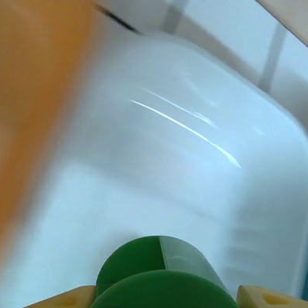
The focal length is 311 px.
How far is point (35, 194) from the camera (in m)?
0.181
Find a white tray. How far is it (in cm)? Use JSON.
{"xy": [168, 141], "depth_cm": 22.0}
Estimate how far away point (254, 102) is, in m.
0.186
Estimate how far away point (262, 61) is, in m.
0.272
